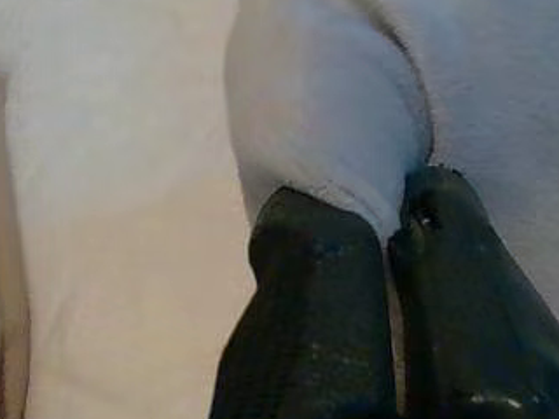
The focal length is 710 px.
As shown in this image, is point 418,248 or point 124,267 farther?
point 124,267

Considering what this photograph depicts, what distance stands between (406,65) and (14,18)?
0.614m

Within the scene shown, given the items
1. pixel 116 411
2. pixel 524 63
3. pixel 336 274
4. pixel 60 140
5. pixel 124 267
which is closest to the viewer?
pixel 336 274

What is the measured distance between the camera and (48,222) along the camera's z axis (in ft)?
1.458

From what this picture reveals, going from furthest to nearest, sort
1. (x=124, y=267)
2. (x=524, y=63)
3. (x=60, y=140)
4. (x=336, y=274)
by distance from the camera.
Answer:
(x=60, y=140)
(x=124, y=267)
(x=524, y=63)
(x=336, y=274)

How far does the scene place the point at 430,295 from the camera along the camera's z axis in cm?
6.8

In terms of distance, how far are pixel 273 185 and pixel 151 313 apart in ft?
0.986

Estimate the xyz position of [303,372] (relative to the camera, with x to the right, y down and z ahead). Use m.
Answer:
(0.002, 0.014, 0.062)

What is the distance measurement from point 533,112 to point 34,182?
16.55 inches

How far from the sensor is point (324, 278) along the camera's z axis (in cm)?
7.0

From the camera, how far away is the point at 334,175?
8.2 cm

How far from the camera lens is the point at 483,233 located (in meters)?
0.075

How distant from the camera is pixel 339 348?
0.209 ft

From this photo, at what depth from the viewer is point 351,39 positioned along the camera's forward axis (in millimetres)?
97

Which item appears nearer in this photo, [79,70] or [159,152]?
[159,152]

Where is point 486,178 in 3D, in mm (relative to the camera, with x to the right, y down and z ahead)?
(29, -4, 98)

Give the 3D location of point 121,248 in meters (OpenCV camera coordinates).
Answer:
(-0.088, 0.022, 0.413)

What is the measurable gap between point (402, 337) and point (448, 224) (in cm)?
1.4

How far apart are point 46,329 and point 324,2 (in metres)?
0.329

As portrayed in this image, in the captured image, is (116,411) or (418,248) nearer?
(418,248)

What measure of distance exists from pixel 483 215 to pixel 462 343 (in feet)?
0.067

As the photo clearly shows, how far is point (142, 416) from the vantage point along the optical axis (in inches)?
13.30

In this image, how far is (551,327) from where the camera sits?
2.63 inches
